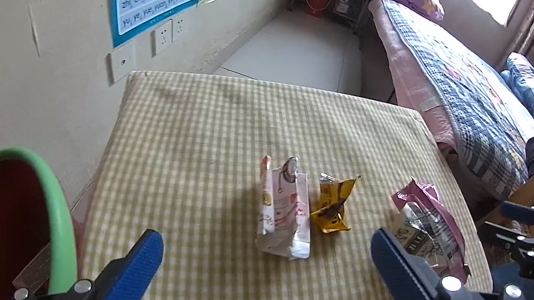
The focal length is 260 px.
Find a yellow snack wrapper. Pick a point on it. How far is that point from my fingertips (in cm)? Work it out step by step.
Where the fingertips would meet: pixel (267, 225), depth ≈ 13.1 cm
Yellow snack wrapper: pixel (331, 219), depth ≈ 26.0 cm
Ahead = object depth - fingertip depth = 26.0 - 13.1 = 12.9 cm
Right of the fingertips ≈ 6.7 cm
Down from the fingertips ≈ 3.0 cm
Distance = sqrt(ahead^2 + right^2 + down^2) = sqrt(12.9^2 + 6.7^2 + 3.0^2) = 14.8 cm
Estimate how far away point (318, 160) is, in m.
0.325
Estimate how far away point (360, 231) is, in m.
0.271
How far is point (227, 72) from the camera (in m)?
1.185
